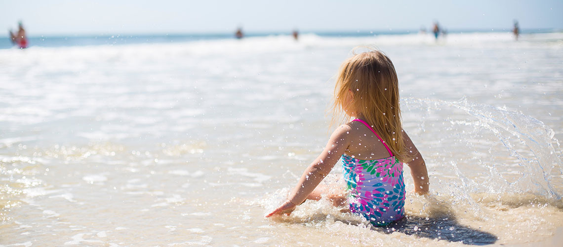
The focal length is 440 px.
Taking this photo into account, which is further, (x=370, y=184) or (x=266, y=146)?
(x=266, y=146)

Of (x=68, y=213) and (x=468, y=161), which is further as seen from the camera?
(x=468, y=161)

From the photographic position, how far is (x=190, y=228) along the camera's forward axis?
2801 mm

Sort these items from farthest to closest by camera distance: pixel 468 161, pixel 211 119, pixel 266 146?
pixel 211 119 → pixel 266 146 → pixel 468 161

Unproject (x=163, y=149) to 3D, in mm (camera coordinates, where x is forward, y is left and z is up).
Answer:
(4820, 1303, -284)

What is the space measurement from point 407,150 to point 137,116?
4950mm

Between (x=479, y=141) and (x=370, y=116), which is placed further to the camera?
(x=479, y=141)

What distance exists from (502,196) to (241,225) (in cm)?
181

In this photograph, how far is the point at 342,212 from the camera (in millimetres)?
2748

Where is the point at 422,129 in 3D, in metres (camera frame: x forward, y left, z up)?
(5.11, -1.65, -0.08)

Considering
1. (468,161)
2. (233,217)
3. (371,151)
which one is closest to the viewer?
(371,151)

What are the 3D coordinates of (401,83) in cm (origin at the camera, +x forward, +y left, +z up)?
(899, -248, 83)

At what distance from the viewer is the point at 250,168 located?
4.10 metres

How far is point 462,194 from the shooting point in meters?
3.09

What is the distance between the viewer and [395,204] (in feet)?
8.60

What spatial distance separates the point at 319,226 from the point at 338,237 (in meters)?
0.21

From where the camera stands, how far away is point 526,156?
3.98m

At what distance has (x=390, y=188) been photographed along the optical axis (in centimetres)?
256

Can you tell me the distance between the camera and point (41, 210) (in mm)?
3127

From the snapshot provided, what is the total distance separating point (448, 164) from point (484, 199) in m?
0.91

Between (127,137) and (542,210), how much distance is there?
4355 mm

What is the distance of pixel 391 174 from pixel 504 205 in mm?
917

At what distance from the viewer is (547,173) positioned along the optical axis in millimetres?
3170
